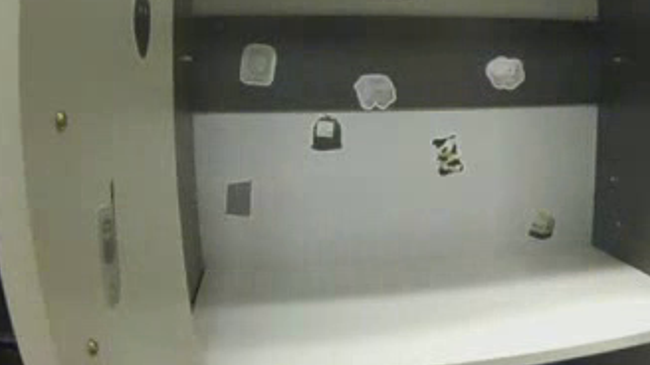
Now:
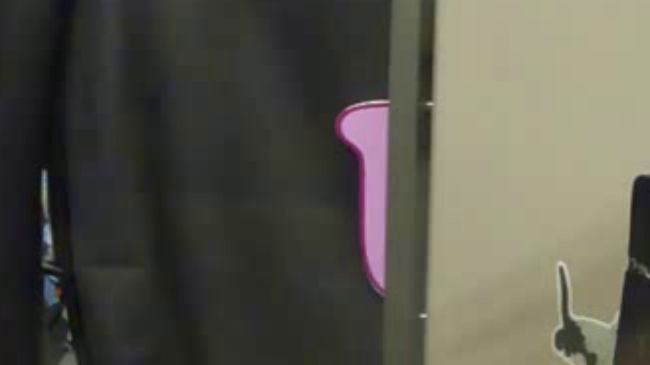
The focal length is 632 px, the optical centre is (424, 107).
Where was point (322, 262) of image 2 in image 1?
hidden
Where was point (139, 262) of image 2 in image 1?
out of view
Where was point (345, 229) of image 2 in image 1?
hidden
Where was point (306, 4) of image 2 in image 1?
out of view
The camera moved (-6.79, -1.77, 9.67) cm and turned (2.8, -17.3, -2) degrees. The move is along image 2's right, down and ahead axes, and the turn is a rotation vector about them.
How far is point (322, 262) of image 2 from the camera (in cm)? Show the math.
Match in image 1: hidden, so can't triangulate
Estimated depth ≈ 70.4 cm
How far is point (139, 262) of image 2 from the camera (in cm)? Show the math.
Match in image 1: out of view, so can't triangulate
Estimated depth ≈ 66.1 cm
